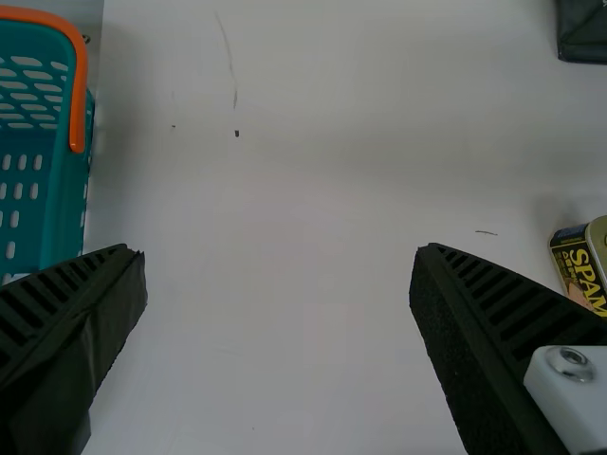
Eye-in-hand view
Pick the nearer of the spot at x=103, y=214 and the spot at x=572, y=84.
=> The spot at x=103, y=214
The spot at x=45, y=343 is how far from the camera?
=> 0.072 m
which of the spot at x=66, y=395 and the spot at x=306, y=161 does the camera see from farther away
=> The spot at x=306, y=161
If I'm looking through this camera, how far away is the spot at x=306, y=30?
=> 0.379 m
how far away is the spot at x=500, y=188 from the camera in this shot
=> 0.368 m
